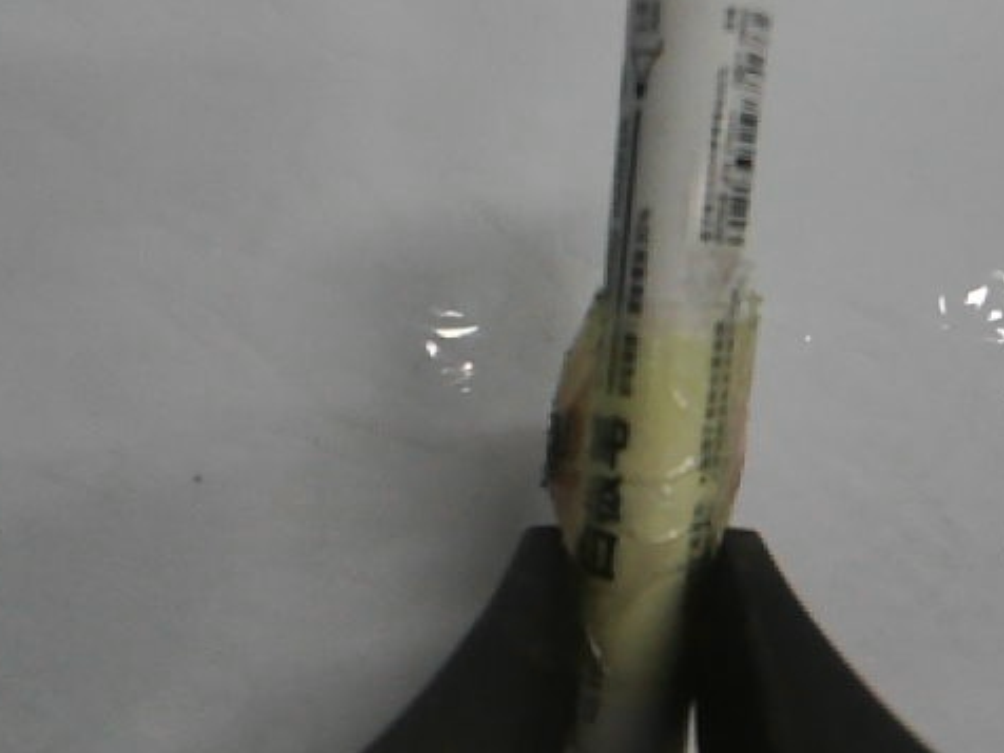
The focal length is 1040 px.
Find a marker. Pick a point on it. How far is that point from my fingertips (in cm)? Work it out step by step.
Where the fingertips would meet: pixel (641, 605), depth ≈ 11.6 cm
Marker: pixel (688, 205), depth ≈ 9.9 cm
Forward = object depth − fingertip depth = 9.9 − 11.6 = -1.7 cm
Right of the fingertips ≈ 0.5 cm
Down from the fingertips ≈ -4.3 cm
Distance = √(forward² + right² + down²) = √((-1.7)² + 0.5² + (-4.3)²) = 4.7 cm
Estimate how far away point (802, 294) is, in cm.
17.8
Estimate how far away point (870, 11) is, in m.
0.177
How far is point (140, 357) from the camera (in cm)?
15.2
